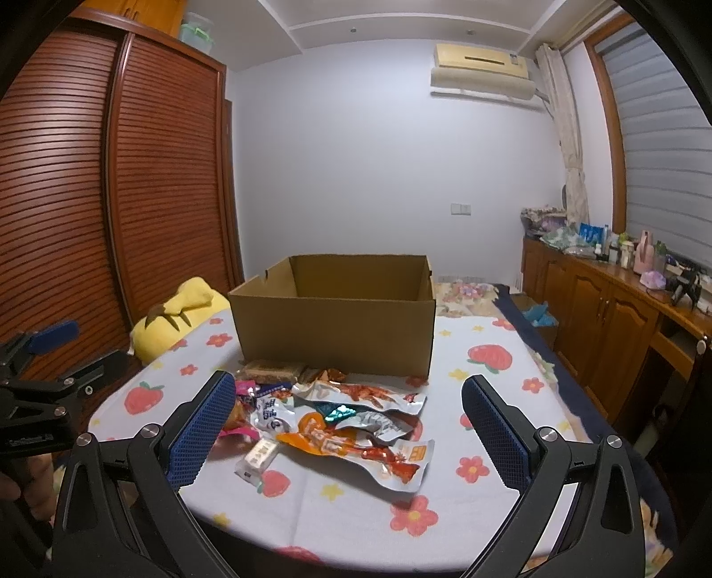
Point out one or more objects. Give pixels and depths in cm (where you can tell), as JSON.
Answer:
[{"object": "long clear-and-red pouch", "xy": [392, 457]}, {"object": "orange pouch", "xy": [321, 433], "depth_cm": 26.7}]

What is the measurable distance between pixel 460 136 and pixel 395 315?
2.11 metres

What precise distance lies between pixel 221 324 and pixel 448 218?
195.6 cm

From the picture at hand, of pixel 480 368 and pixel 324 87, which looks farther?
pixel 324 87

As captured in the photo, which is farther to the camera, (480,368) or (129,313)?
(129,313)

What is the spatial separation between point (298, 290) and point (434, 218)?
5.782 feet

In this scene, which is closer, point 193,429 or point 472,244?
point 193,429

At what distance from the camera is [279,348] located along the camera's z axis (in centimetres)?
40.8

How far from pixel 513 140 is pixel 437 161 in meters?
0.72

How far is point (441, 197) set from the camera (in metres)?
2.00

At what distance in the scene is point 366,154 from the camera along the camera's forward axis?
78.00 inches

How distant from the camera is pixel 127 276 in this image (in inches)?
28.57

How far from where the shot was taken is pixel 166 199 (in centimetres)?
89.5

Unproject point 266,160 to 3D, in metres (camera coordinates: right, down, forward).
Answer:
(-0.718, -1.169, 2.109)

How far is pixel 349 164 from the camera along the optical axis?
202.7 cm

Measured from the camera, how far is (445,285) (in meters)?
1.51

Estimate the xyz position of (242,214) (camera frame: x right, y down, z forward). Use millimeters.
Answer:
(-973, -738, 2310)

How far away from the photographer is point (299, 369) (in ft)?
1.23
